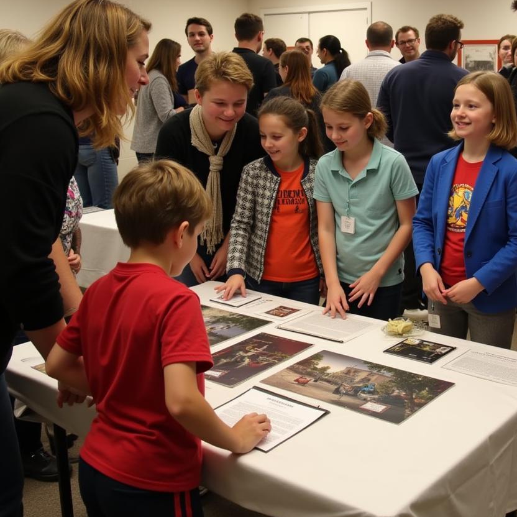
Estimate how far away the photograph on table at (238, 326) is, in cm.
199.0
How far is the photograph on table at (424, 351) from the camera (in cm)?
178.1
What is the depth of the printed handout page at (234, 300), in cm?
222.1
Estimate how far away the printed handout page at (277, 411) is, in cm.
144.8
